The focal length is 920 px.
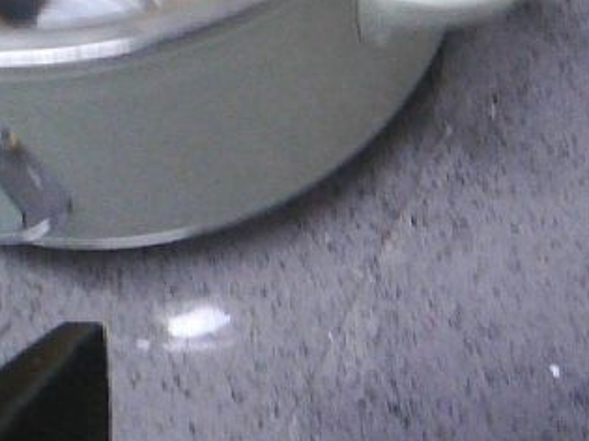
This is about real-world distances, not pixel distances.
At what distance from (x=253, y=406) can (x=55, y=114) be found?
13.2cm

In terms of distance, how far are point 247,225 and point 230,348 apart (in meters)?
0.045

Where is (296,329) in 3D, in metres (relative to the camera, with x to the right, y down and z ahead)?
(0.001, 0.038, 0.327)

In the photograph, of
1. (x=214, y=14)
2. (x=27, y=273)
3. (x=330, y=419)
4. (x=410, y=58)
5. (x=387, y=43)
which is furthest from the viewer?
(x=27, y=273)

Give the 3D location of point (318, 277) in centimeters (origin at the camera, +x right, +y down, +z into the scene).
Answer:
(0.9, 2.0, 33.4)

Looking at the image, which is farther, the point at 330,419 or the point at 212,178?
the point at 330,419

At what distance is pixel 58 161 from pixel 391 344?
13.5 cm

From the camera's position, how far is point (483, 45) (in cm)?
36.5

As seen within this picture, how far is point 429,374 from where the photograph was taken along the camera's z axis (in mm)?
319

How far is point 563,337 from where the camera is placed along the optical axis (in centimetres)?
32.2

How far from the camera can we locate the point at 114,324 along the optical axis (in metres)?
0.331

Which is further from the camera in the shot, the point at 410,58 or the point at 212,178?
the point at 410,58

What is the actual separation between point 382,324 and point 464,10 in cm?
13.3

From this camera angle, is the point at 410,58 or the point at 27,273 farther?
the point at 27,273

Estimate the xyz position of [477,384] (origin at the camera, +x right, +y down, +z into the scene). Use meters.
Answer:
(0.063, 0.056, 0.318)

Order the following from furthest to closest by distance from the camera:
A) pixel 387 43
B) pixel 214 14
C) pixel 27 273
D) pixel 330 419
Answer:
pixel 27 273 → pixel 330 419 → pixel 387 43 → pixel 214 14

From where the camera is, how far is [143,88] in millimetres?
225

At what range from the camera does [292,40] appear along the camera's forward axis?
0.754 ft

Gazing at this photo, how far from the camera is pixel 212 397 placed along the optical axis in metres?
0.320

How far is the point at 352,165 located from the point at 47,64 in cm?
15.4

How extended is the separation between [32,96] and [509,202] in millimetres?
184

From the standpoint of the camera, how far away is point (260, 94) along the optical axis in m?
0.243

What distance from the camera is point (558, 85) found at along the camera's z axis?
358 millimetres
